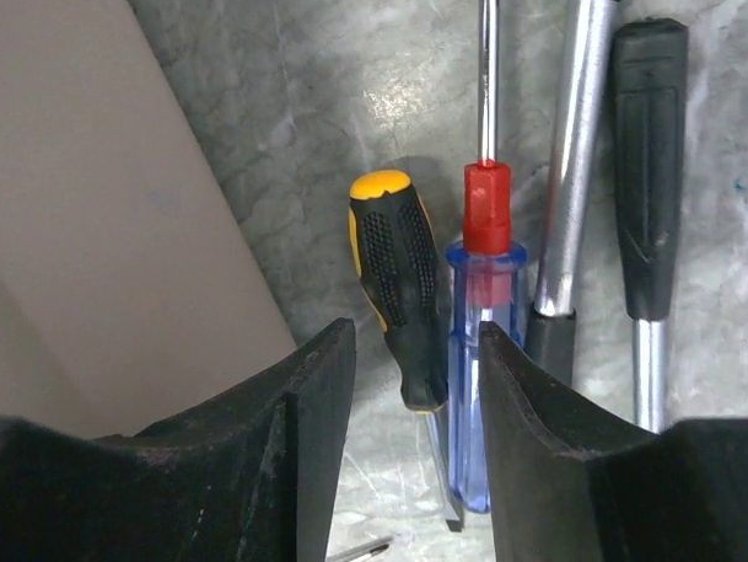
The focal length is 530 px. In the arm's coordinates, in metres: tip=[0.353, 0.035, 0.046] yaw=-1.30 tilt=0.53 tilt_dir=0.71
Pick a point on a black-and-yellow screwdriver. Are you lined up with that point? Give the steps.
Black-and-yellow screwdriver: pixel (391, 229)
Going straight down, the gripper lands at: (428, 306)
Offset right in the picture ≈ -0.010 m
Offset up in the picture ≈ 0.025 m
Picture right, in the arm's axes = (cos(yaw), sin(yaw)) = (cos(-1.30), sin(-1.30)) = (0.267, -0.964)
Picture up, in the arm's axes = (-sin(yaw), cos(yaw)) = (0.964, 0.267)
Move = offset right · picture right + offset up · picture up = -0.010 · (0.267, -0.964) + 0.025 · (0.964, 0.267) = (0.021, 0.016) m
New position = tip + move = (0.353, 0.035) + (0.021, 0.016) = (0.374, 0.051) m
Distance to move = √(0.021² + 0.016²) = 0.026 m
Lined up (within 0.02 m)? 0.026 ≥ 0.02, so no
